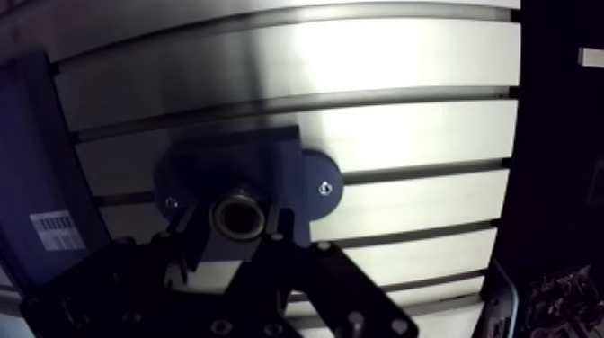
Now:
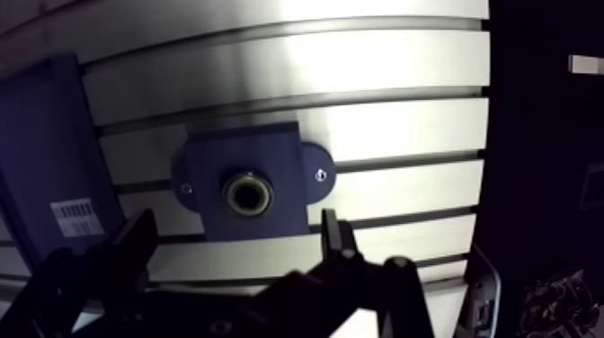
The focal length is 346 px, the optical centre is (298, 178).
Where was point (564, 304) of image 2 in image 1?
[570, 300]
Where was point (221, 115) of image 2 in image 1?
[209, 119]
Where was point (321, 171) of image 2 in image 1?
[325, 183]
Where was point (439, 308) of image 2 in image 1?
[452, 328]
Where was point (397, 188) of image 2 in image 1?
[412, 201]
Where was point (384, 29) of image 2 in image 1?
[400, 17]
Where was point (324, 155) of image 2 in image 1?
[330, 164]
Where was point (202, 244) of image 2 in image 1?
hidden
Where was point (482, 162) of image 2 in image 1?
[507, 171]
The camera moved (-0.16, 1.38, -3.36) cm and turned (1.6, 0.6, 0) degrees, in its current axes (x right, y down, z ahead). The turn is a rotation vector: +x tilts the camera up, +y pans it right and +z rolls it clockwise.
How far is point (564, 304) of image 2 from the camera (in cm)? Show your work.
Match in image 1: (570, 300)
Lens distortion: too large to triangulate
Estimated depth ≈ 141.6 cm
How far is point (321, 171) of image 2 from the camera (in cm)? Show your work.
Match in image 1: (325, 183)
Lens distortion: small
Corrected for the turn = (325, 183) rotated by (-1.6, -0.6, 0) degrees = (321, 193)
Shift in y = 193 − 171 = 22 px
Pixels from centre = 193 − 178 = 15 px
Depth = (focal length × move down − pixels from centre × move ahead) ÷ shift = (346 × 1.38 − 15 × (-3.36)) ÷ 22 = (477.48 − (-50.4)) ÷ 22 = 527.88 ÷ 22 = 24.0 cm
